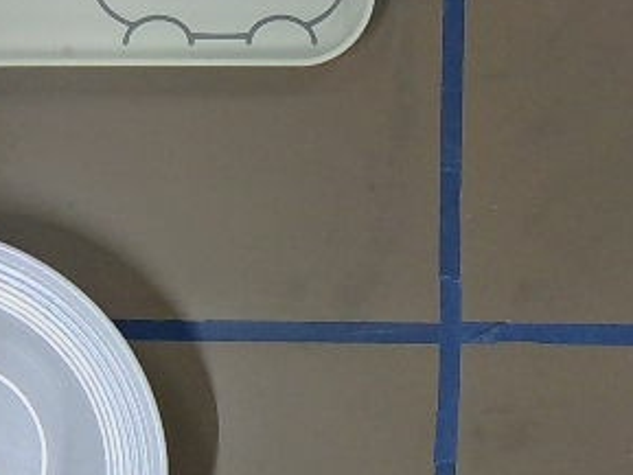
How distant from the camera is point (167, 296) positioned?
486 millimetres

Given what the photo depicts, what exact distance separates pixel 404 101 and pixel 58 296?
0.583 feet

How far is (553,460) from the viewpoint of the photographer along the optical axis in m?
0.479

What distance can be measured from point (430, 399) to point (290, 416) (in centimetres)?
6.7

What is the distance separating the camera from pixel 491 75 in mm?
467

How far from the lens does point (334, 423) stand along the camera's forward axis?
486 mm

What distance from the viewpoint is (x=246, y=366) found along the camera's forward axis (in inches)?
19.15

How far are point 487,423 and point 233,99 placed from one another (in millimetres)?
194

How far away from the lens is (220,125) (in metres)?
0.477

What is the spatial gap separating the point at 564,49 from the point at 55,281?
0.822 feet

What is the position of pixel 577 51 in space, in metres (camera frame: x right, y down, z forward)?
(0.120, -0.086, 0.463)

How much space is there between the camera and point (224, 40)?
0.472m

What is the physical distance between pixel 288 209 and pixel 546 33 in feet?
0.473

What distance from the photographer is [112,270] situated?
1.598ft

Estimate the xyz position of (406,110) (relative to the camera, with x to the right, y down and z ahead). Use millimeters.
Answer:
(42, -59, 471)

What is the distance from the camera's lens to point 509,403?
1.571 feet

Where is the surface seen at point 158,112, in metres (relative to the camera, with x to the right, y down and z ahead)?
(-0.072, -0.058, 0.479)
